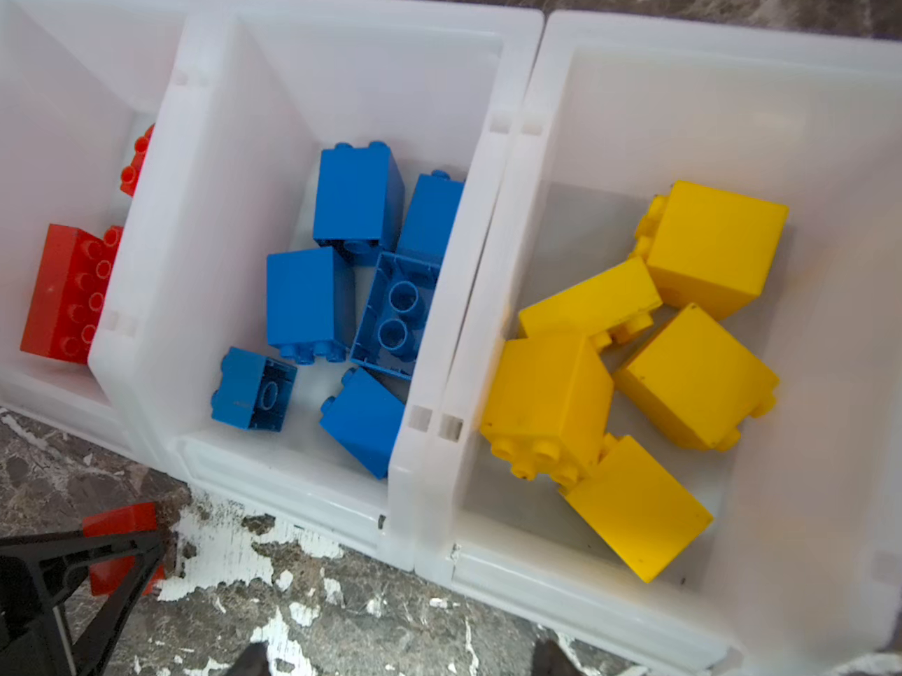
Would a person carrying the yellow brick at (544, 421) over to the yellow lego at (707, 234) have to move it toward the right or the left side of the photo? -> right
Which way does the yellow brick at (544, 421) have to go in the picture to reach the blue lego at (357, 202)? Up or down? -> up
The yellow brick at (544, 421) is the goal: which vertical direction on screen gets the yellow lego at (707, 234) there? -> down
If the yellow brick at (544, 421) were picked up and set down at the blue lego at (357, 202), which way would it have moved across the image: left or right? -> left
